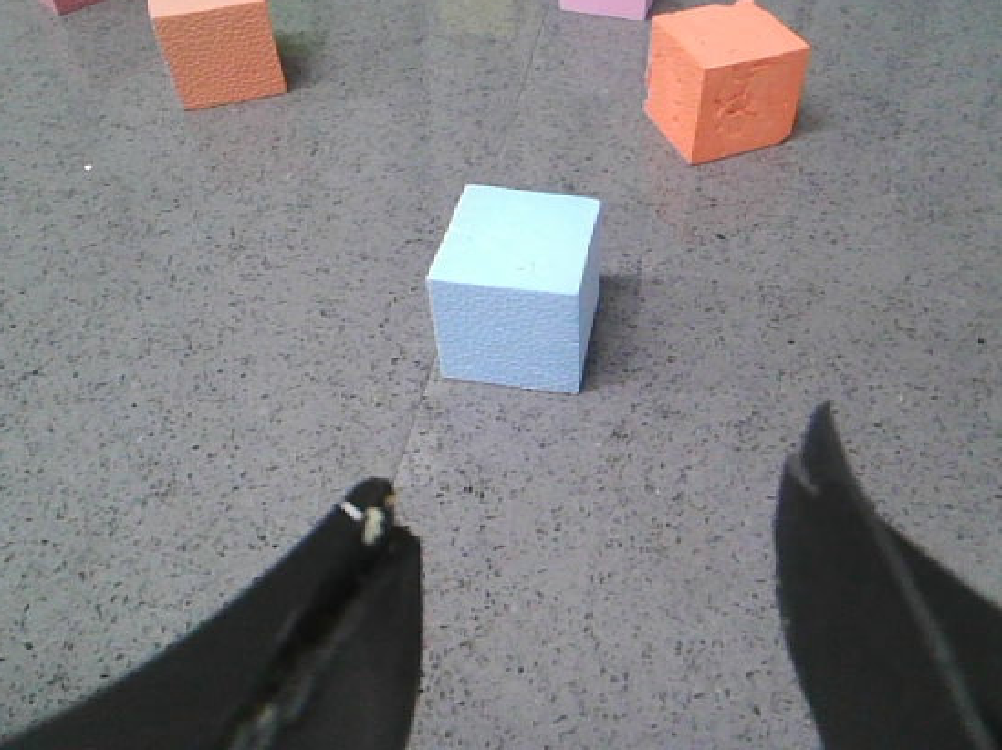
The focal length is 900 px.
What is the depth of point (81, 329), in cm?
40.2
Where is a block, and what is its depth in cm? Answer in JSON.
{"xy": [515, 265], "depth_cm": 34.8}
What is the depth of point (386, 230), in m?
0.453
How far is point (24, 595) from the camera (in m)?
0.313
